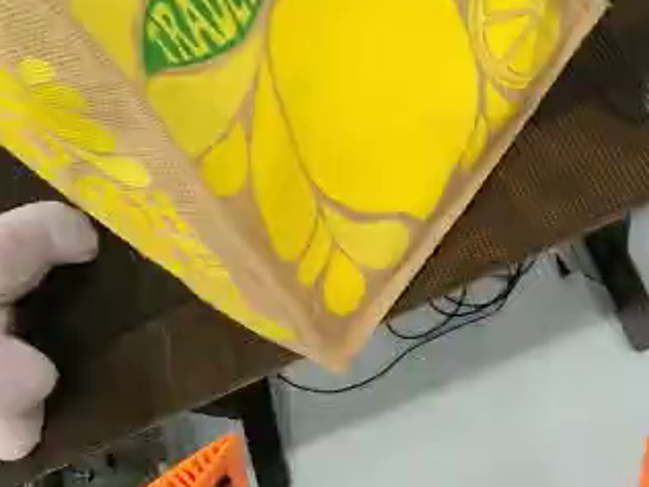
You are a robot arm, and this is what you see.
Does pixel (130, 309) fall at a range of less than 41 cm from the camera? no
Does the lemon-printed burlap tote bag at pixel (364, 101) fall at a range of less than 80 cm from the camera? yes
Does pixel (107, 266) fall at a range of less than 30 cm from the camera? no
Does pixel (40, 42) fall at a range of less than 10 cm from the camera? no
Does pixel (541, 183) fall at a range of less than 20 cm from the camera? no
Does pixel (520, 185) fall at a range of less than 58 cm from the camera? yes
